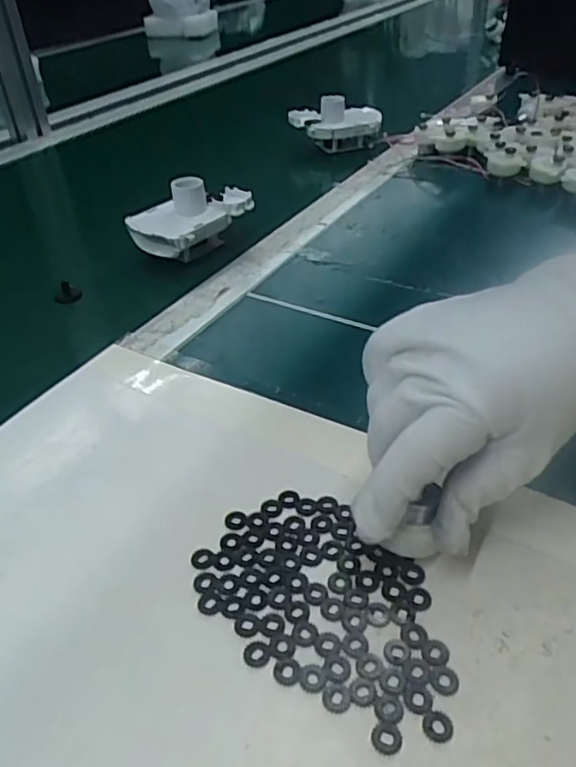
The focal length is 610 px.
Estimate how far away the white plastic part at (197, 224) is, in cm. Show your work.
Edge pixels: (149, 255), (235, 186)
Real size ≈ 9.3 cm
Apparent size = √((235 − 149)² + (255 − 186)²) = 110 px
Distance from the camera = focal length × real size ÷ apparent size = 610 × 9.3 ÷ 110 = 51.6 cm
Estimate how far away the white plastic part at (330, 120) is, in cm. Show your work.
Edge pixels: (289, 111), (374, 143)
Real size ≈ 10.6 cm
Apparent size = √((374 − 289)² + (143 − 111)²) = 91 px
Distance from the camera = focal length × real size ÷ apparent size = 610 × 10.6 ÷ 91 = 71.1 cm
